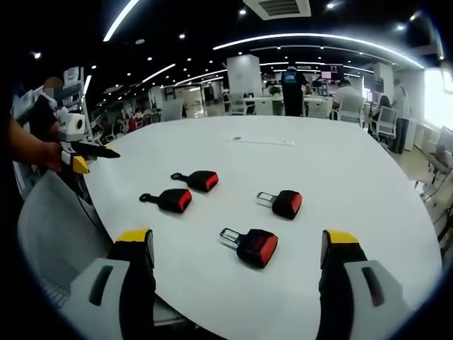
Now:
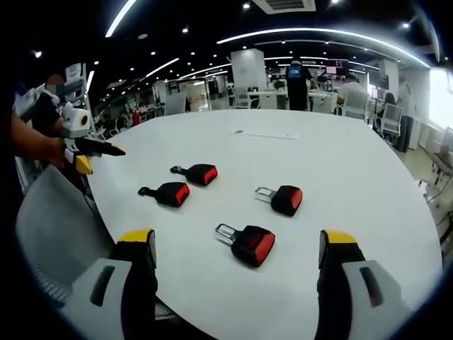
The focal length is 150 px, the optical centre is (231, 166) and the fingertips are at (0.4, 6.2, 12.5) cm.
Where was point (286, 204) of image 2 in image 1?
[286, 208]
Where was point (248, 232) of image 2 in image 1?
[252, 235]
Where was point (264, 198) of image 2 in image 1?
[265, 203]
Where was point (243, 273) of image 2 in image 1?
[248, 275]
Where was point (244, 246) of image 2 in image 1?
[249, 249]
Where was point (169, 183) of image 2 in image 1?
[171, 190]
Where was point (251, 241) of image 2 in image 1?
[256, 243]
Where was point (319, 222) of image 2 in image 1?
[318, 224]
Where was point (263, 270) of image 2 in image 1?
[267, 271]
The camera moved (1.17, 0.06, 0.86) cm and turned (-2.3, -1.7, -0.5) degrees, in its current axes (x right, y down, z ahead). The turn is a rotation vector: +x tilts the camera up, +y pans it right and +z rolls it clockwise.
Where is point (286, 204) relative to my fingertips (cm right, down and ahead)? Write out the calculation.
Match in image 1: (286, 208)
Lens distortion: small
With the camera's turn undone = (286, 208) rotated by (2.3, 1.7, 0.5) degrees = (290, 203)
Shift in x = 290 - 286 = 4 px, too small to triangulate
Estimated depth ~ 23.4 cm
Right of the camera ~ 9.2 cm
Down from the camera ~ 6.3 cm
Offset = (right, down, depth) - fingertips = (9.2, 6.3, 23.4) - (0.4, 6.2, 12.5) = (8.8, 0.1, 10.9) cm
Would the fingertips close on that exact spot? no
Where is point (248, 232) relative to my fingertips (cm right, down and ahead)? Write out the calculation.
Match in image 1: (252, 235)
Lens distortion: small
With the camera's turn undone = (252, 235) rotated by (2.3, 1.7, 0.5) degrees = (256, 228)
Shift in x = 256 - 248 = 8 px, too small to triangulate
Estimated depth ~ 19.4 cm
Right of the camera ~ 2.4 cm
Down from the camera ~ 9.2 cm
Offset = (right, down, depth) - fingertips = (2.4, 9.2, 19.4) - (0.4, 6.2, 12.5) = (2.0, 3.0, 6.9) cm
Would the fingertips close on that exact spot? no
